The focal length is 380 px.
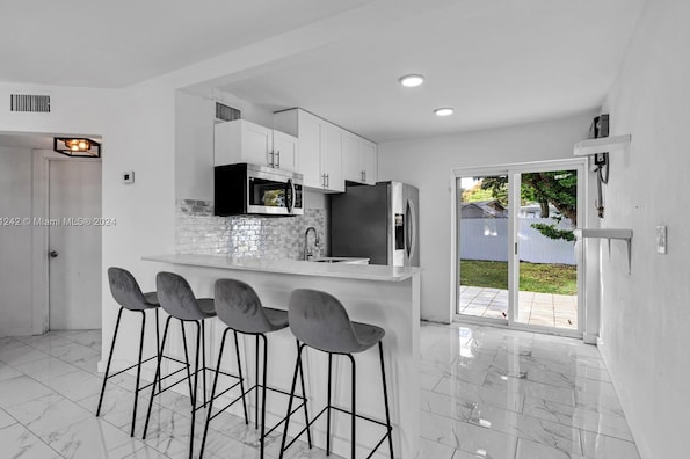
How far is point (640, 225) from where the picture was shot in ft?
6.94

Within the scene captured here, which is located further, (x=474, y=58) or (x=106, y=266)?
(x=106, y=266)

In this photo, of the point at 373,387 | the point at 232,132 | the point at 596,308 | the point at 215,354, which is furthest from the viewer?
the point at 596,308

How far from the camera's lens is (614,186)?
117 inches

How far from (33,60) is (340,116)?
8.39 feet

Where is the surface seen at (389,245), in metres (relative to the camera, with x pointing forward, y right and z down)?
(4.46, 0.51, 0.18)

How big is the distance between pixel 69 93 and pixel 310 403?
3.09 m

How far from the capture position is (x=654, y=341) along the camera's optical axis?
1.88 meters

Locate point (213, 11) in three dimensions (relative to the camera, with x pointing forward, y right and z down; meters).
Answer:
(2.06, -0.72, -1.21)

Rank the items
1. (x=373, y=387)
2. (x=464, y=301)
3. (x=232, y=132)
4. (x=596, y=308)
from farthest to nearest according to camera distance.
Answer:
(x=464, y=301) → (x=596, y=308) → (x=232, y=132) → (x=373, y=387)

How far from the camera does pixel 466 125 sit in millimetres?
4401

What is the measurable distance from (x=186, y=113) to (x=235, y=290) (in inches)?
70.0

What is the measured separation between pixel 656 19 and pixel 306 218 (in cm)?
336

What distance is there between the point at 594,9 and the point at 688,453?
215 cm

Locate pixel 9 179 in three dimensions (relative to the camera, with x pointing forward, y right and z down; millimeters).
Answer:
(4046, -3635, -548)

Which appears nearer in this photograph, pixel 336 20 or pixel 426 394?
pixel 336 20

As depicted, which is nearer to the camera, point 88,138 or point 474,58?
point 474,58

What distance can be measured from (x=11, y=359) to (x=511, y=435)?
420 centimetres

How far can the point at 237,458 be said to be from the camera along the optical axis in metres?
2.05

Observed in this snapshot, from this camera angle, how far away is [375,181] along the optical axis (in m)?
5.32

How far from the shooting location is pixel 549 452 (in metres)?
2.14

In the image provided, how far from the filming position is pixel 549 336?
4329 mm

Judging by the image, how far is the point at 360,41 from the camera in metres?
2.12
